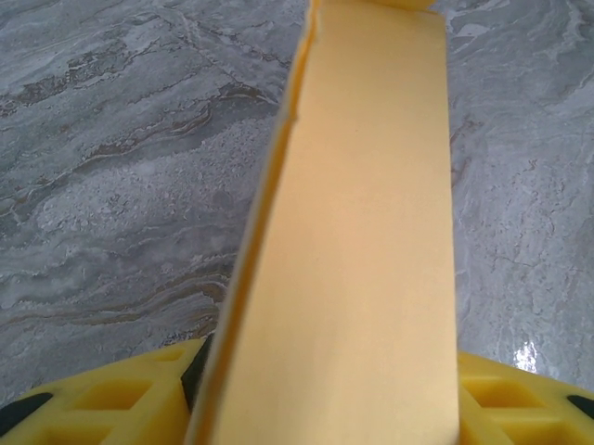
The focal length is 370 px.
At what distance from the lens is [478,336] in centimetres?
16.7

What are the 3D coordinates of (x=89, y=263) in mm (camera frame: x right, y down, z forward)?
(-109, 21, 185)

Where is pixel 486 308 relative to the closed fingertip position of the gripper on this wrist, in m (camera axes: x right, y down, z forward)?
(0.088, 0.006, 0.082)

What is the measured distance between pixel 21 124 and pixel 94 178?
8.1 cm

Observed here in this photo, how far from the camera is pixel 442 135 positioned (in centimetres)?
7.8

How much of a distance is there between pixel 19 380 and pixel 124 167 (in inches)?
4.90

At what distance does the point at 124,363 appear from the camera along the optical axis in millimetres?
75

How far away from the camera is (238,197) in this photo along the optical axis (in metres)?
0.212

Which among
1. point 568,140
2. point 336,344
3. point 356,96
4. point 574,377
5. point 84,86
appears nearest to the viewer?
point 336,344

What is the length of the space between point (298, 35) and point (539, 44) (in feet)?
0.694

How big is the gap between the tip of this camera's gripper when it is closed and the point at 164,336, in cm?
9.7

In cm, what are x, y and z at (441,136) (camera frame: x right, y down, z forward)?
(3.0, -1.8, 7.7)

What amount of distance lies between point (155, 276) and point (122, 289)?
0.016 metres

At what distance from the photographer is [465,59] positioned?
30.0 cm

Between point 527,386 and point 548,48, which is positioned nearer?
point 527,386

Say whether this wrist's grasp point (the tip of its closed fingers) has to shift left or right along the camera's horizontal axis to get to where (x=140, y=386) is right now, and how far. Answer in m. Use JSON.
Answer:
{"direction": "left", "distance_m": 0.033}

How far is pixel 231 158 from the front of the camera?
229mm

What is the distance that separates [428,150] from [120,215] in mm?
181

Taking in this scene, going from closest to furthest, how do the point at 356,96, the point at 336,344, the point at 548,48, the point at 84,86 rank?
the point at 336,344
the point at 356,96
the point at 84,86
the point at 548,48

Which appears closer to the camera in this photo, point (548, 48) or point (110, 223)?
point (110, 223)

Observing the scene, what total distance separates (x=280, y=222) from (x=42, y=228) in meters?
0.194

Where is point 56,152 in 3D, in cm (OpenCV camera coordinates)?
(-15.7, -4.5, 23.1)

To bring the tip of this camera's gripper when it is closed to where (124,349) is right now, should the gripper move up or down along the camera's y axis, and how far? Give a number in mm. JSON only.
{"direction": "down", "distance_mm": 21}

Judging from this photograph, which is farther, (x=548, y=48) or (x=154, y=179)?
(x=548, y=48)

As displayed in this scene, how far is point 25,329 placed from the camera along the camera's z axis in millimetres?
165

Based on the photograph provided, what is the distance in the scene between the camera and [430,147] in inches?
2.96

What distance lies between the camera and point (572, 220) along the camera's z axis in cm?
20.6
